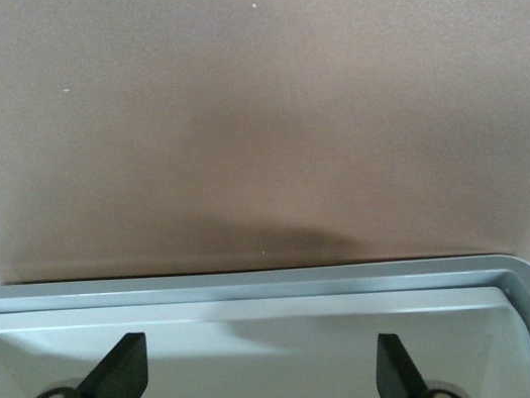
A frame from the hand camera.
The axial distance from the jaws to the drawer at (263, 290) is 1.6cm.
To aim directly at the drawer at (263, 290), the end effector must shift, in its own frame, up.
